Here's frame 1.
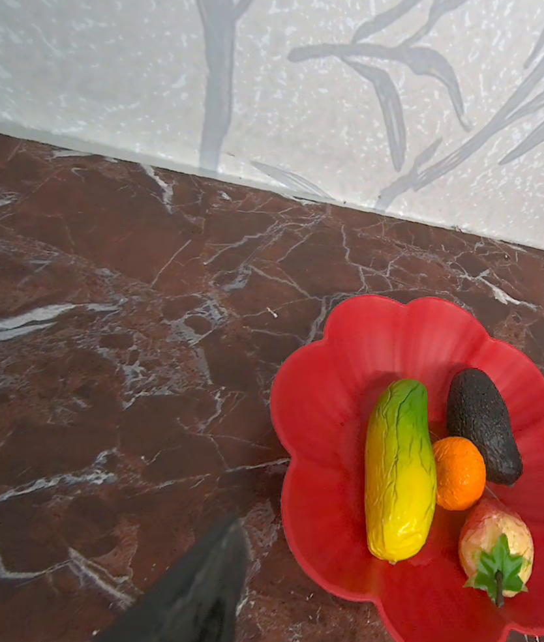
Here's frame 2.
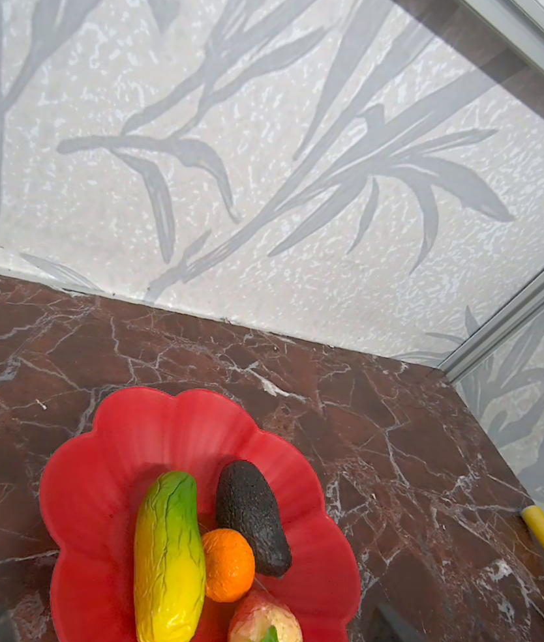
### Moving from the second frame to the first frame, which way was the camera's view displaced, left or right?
left

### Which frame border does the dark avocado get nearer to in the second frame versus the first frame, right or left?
left

